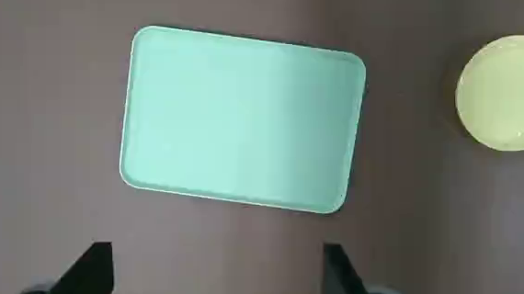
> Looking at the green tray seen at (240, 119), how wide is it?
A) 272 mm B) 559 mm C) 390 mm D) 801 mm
A
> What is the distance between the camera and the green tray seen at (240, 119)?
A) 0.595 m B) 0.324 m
A
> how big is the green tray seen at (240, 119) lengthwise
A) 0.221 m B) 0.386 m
B
